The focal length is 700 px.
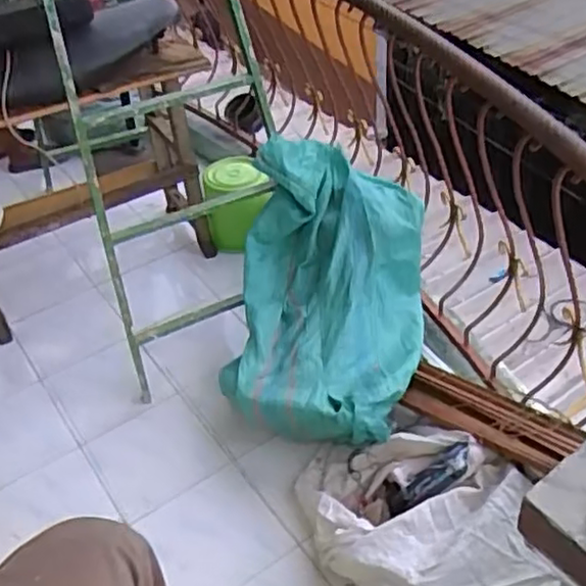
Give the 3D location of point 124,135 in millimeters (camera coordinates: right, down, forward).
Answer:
(-619, -580, 2591)

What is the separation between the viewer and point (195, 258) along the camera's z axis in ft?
7.727

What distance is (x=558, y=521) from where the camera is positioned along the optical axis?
670 millimetres

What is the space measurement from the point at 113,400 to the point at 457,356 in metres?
0.944

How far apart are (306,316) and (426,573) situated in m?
0.680

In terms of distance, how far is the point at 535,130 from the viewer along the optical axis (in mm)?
1236

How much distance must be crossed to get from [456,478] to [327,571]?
34.0cm

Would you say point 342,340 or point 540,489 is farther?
point 342,340

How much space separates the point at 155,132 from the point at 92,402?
940 millimetres

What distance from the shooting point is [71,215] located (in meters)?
2.020

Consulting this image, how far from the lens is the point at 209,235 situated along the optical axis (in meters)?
2.253

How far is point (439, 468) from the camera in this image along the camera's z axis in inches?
58.09

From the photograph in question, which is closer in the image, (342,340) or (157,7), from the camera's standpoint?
(342,340)

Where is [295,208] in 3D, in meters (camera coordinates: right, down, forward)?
(0.008, -0.220, 1.819)

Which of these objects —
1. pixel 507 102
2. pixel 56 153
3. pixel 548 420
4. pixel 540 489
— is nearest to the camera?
pixel 540 489

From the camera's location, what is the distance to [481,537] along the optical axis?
1.320 meters

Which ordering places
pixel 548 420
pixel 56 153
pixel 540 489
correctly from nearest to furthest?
pixel 540 489 → pixel 548 420 → pixel 56 153

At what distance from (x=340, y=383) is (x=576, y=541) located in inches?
38.96

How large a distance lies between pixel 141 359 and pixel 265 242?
18.94 inches

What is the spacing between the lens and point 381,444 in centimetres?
160.2

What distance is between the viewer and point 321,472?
5.425 ft

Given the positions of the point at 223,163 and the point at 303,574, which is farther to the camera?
the point at 223,163

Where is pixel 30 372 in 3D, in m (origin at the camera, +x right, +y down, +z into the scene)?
(-0.767, 0.231, 2.074)
